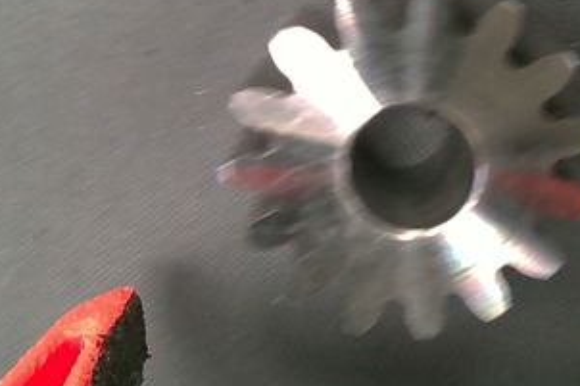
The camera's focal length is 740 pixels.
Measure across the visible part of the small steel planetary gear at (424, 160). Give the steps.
Physical size ≈ 4.2 cm
Opposite edges: (281, 31), (553, 275)
Apparent size = √((553 - 281)² + (275 - 31)²) = 365 px
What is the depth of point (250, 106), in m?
0.084
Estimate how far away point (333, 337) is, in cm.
11.5
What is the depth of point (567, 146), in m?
0.083
